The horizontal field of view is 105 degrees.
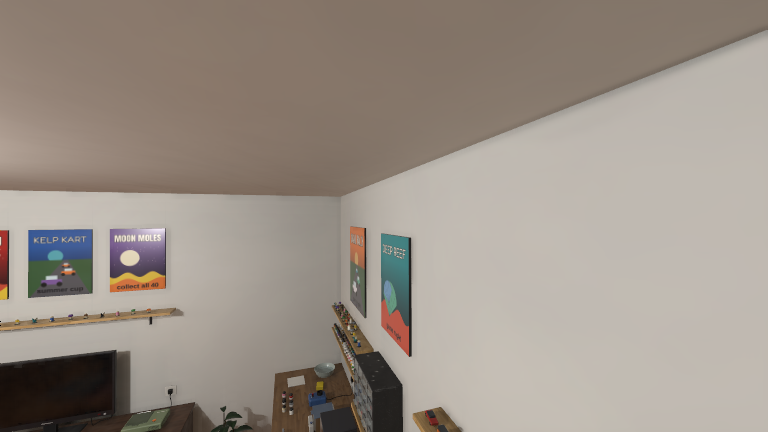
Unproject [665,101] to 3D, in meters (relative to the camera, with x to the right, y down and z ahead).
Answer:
(0.441, -0.179, 0.461)

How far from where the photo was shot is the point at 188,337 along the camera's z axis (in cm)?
269.2

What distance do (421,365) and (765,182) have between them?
3.929ft

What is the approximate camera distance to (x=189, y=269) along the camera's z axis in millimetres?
2699

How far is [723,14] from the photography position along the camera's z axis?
33.6cm

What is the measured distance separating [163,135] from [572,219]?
104.6cm

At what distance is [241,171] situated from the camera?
143.7 centimetres

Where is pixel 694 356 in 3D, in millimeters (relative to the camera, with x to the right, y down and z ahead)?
(453, 205, 429)

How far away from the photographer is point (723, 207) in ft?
1.31

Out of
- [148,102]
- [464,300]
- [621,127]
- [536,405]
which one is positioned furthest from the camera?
[464,300]

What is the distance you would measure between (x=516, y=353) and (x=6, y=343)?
3697 millimetres

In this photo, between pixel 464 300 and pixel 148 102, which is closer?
pixel 148 102

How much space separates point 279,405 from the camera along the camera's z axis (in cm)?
239.2

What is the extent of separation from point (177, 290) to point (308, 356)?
1389 millimetres

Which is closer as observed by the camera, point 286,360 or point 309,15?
point 309,15

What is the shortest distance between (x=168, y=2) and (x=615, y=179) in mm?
702

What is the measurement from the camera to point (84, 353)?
2.35m

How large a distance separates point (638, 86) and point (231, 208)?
9.823 ft

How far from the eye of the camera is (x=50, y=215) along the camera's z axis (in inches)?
94.13

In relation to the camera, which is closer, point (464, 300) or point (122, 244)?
point (464, 300)

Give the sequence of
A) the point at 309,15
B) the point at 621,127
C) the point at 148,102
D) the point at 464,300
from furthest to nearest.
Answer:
the point at 464,300 > the point at 148,102 > the point at 621,127 > the point at 309,15

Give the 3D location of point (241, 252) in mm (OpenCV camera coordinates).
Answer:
(-1376, 353, 2838)

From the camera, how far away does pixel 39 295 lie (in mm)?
2353
